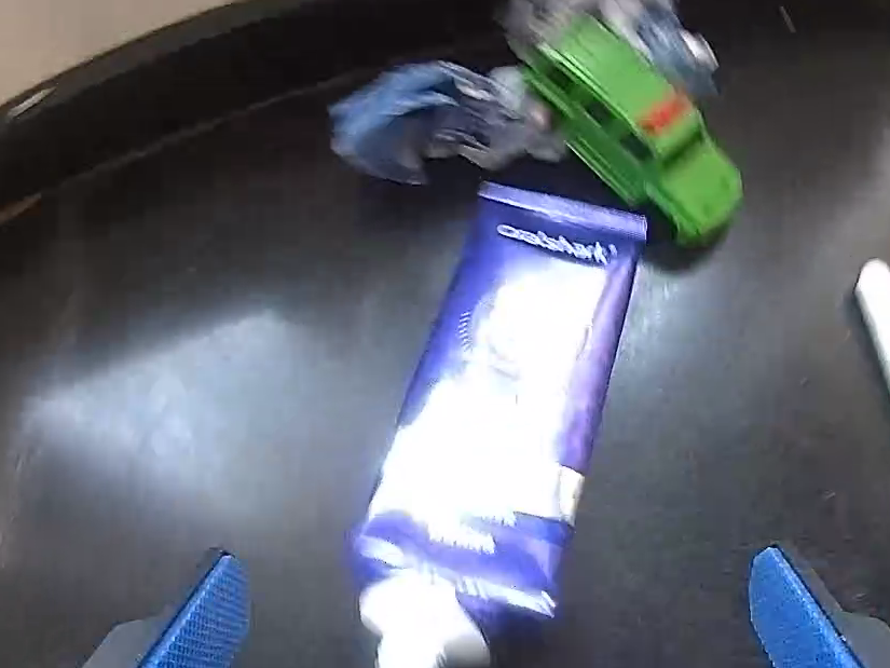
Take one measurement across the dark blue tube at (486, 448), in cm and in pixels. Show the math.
True size ≈ 5.0 cm
Edges: (396, 427), (585, 473)
Size in the image = √((585 - 396)² + (473 - 427)²) = 195 px
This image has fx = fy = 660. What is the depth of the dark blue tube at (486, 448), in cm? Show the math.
Distance = focal length · true size / size in the image = 660 · 5.0 / 195 = 16.9 cm
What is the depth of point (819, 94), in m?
0.247
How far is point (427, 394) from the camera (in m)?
0.175
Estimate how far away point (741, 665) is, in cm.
16.2
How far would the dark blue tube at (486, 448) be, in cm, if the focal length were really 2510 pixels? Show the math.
Distance = focal length · true size / size in the image = 2510 · 5.0 / 195 = 64.4 cm
